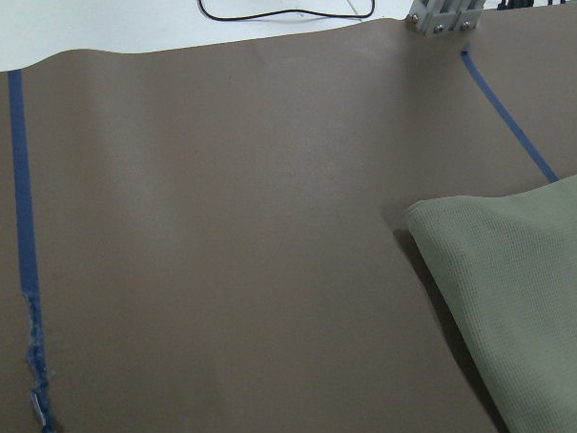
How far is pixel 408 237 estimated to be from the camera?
32.3cm

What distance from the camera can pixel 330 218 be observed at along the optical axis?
0.32 m

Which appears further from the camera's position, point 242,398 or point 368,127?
point 368,127

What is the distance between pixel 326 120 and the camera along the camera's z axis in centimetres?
37.3

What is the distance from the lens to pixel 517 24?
1.569 ft

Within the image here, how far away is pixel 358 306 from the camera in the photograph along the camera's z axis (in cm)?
29.0

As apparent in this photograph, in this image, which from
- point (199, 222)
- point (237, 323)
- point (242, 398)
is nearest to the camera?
point (242, 398)

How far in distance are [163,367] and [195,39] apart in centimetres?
44.0

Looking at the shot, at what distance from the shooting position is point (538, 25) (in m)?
0.48

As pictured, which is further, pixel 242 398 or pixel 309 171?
pixel 309 171

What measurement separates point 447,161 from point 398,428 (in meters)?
0.21

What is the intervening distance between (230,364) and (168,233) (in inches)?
3.87

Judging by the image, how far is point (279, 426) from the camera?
9.76 inches

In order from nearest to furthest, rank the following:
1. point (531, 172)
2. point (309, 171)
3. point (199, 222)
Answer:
point (199, 222), point (309, 171), point (531, 172)

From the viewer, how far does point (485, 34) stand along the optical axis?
0.46 metres

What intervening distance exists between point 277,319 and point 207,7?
48.4cm

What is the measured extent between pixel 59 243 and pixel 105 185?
0.05 meters

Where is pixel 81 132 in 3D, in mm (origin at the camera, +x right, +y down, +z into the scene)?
(-157, -64, 338)

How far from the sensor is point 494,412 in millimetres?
264

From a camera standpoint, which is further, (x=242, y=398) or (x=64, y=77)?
(x=64, y=77)

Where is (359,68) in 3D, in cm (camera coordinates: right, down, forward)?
(6.6, -13.8, 41.2)

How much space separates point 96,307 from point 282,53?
0.891ft

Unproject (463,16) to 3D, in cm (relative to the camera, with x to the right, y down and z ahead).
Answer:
(17.4, -19.8, 43.7)
